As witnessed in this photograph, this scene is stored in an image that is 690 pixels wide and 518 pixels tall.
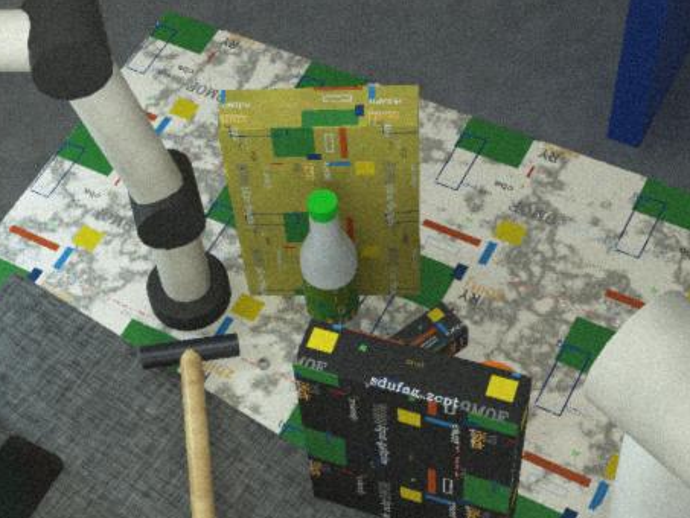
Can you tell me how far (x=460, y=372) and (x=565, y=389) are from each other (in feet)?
1.106

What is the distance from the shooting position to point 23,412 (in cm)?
150.9

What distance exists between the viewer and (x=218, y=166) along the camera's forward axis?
66.63 inches

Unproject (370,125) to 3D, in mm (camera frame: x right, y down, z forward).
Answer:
(25, -129, 1323)

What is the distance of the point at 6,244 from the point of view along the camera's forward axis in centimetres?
164.2

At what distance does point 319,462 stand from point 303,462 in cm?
10.4

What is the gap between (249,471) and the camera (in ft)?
4.776

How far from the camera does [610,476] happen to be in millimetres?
1436

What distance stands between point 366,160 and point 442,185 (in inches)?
12.06

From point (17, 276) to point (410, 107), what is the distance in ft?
1.842

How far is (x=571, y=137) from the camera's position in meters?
2.892

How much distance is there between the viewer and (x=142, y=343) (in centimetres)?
155.3

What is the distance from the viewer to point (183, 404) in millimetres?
1488

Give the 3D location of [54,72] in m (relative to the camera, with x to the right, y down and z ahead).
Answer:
(-0.255, -0.164, 1.178)
